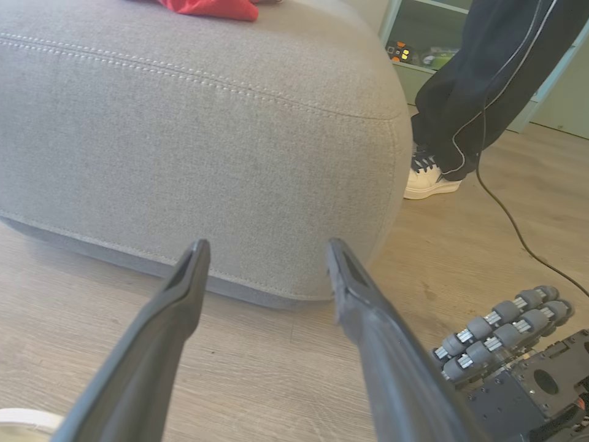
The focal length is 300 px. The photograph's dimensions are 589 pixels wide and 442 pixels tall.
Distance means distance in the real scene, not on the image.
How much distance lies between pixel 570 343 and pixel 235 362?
15.81 inches

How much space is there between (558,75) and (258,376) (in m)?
1.940

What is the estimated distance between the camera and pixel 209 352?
41.0 centimetres

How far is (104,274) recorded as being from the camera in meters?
0.459

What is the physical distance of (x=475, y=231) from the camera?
31.35 inches

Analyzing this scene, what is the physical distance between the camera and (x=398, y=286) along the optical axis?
0.591m

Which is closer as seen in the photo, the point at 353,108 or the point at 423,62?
the point at 353,108

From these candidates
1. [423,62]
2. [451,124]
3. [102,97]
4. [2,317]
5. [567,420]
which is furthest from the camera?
[423,62]

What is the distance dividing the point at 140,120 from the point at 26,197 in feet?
0.673

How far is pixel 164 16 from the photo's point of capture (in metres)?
0.279

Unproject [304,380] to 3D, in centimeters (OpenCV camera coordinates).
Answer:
(1.3, 21.7, 41.2)

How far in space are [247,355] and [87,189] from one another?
293 mm

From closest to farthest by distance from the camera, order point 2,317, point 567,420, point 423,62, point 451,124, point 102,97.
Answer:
1. point 102,97
2. point 567,420
3. point 2,317
4. point 451,124
5. point 423,62

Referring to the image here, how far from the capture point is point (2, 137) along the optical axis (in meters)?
0.283

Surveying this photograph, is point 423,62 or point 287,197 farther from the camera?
point 423,62

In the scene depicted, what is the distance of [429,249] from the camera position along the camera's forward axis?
70.0 cm

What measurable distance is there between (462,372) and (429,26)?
4.983 ft

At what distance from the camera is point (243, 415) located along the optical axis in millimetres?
364

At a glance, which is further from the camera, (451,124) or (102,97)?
(451,124)

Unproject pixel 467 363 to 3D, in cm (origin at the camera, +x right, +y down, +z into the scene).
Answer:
(18.5, 15.3, 33.3)

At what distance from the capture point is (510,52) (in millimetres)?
612

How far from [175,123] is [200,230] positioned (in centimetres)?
11.5

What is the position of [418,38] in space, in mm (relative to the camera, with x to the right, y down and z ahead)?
(576, -849, 1384)
